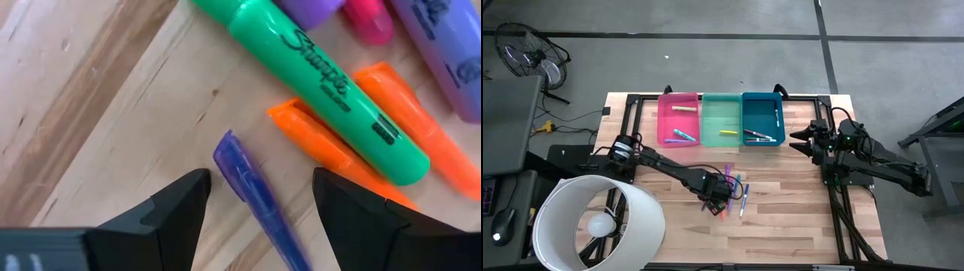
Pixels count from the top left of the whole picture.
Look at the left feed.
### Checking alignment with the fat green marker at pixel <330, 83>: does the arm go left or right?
Right.

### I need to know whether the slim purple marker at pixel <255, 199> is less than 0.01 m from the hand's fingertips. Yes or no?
No.

